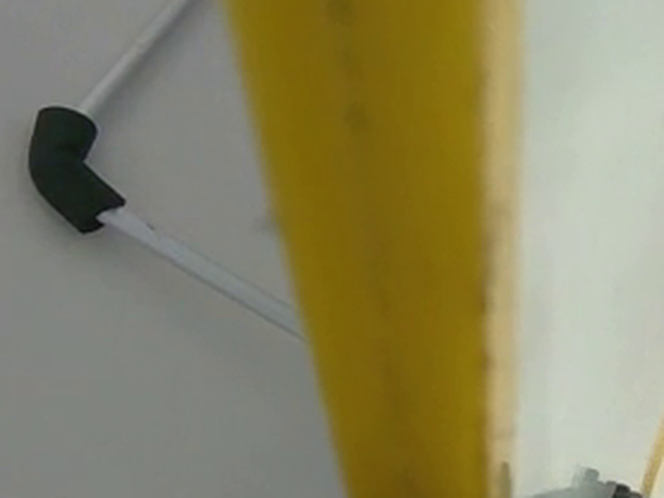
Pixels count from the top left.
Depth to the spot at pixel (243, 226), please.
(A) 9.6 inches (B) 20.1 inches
A
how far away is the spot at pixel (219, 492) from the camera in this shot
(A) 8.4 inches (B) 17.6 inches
A
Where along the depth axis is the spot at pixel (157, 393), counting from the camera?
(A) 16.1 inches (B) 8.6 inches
B
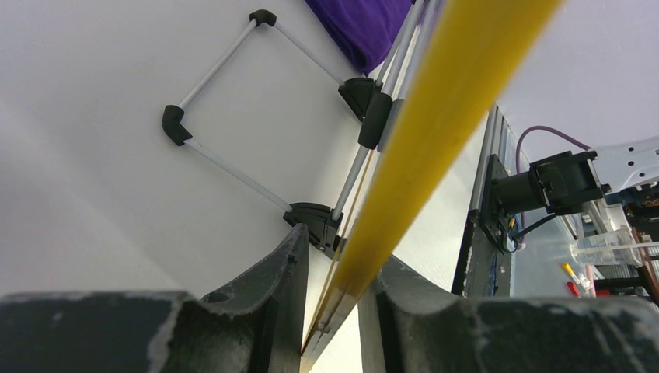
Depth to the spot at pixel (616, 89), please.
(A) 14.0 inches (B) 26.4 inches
B
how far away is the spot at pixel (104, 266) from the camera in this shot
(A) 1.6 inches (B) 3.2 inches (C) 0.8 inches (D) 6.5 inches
D
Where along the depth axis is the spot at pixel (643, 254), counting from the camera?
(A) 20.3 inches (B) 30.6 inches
B
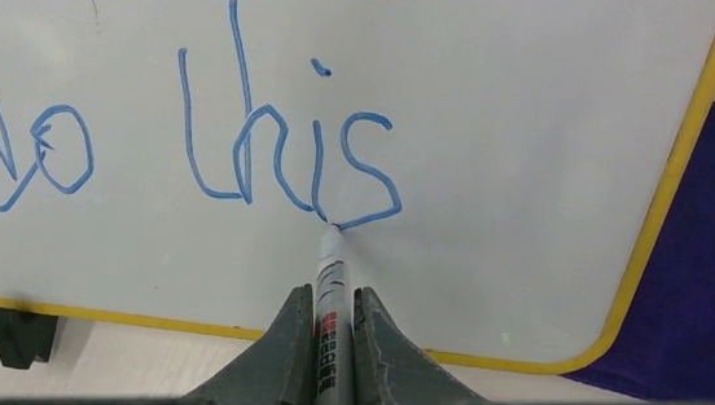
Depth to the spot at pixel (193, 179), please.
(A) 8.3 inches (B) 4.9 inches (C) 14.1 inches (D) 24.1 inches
A
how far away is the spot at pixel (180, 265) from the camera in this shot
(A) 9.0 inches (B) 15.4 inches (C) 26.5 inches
A
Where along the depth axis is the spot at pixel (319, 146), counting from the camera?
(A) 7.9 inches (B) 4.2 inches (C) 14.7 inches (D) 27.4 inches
A
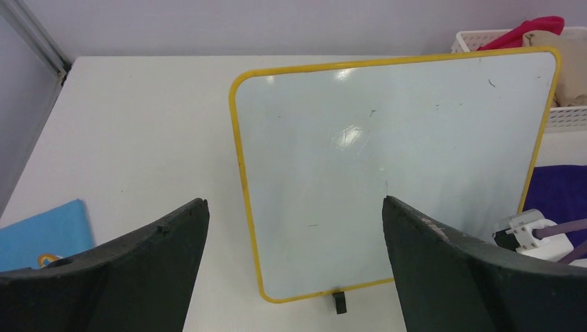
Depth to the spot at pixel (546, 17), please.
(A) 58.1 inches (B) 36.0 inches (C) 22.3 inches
C
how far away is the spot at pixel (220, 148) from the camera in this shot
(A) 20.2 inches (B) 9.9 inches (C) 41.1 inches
A
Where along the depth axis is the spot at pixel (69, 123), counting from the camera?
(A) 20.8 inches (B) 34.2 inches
A
